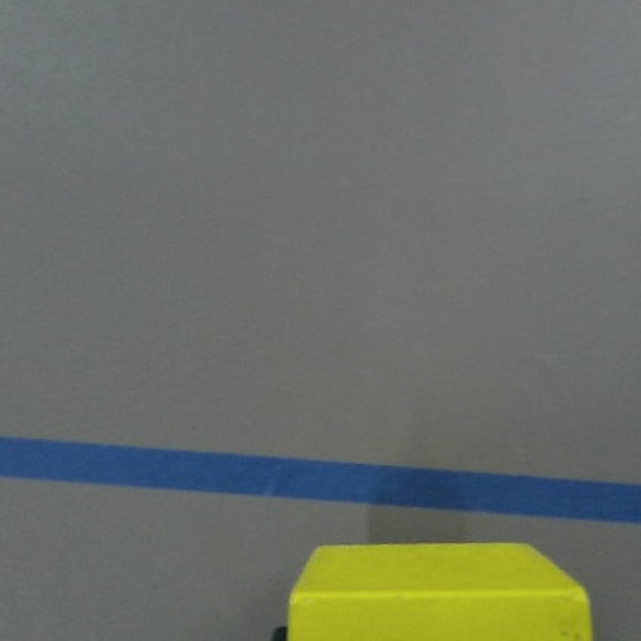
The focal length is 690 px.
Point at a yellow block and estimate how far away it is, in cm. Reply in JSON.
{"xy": [371, 592], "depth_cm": 11.8}
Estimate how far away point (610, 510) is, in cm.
18.5
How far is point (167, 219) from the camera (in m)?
0.20
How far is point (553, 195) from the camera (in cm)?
20.0
